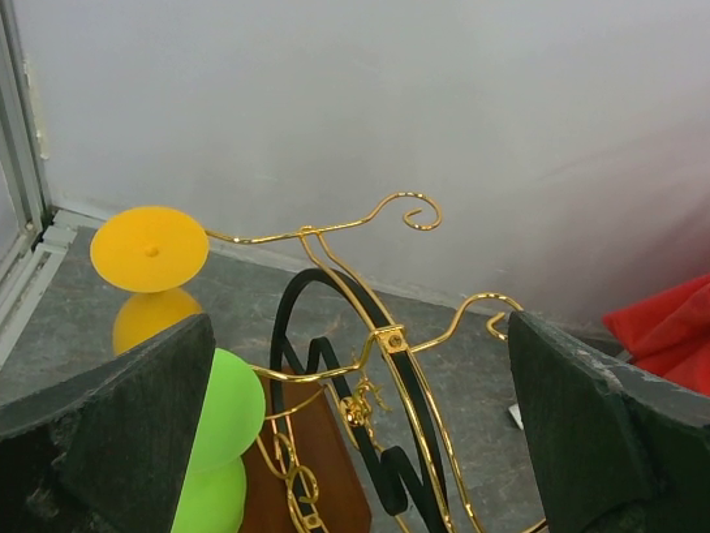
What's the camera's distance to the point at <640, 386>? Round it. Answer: 0.09 m
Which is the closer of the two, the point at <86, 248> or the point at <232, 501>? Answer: the point at <232, 501>
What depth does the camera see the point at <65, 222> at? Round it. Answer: 0.66 m
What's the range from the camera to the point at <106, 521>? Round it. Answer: 0.09 m
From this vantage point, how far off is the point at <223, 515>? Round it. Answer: 0.31 m
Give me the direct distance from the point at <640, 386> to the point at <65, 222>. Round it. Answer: 0.71 m
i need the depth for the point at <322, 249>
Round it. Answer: 0.68 m
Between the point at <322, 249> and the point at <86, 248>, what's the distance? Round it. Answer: 0.29 m
